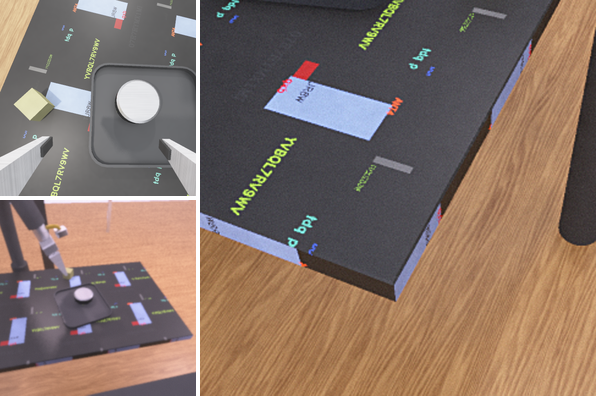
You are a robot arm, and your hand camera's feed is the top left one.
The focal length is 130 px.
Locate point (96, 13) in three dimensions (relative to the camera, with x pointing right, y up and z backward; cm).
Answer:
(-0.3, 21.1, -33.2)

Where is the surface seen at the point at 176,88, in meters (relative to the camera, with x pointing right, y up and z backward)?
(0.175, 0.022, -0.289)

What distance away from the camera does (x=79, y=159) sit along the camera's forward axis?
0.26 meters

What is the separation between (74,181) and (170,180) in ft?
0.60

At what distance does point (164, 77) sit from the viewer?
0.29 metres

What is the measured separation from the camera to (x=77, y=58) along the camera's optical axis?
0.30 metres

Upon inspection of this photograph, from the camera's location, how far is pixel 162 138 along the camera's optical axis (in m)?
0.27

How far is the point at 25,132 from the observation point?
0.889 ft

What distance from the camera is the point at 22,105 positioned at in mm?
241

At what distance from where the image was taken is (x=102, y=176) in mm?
254

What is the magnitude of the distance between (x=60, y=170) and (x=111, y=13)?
370 millimetres

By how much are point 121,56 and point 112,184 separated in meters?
0.27

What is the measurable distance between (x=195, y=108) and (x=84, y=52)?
0.905 feet

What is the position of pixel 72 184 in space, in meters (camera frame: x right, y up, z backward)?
(-0.046, -0.161, -0.251)

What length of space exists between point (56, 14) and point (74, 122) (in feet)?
0.87

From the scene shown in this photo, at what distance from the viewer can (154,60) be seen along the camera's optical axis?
306 mm

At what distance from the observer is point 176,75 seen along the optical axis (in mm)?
295
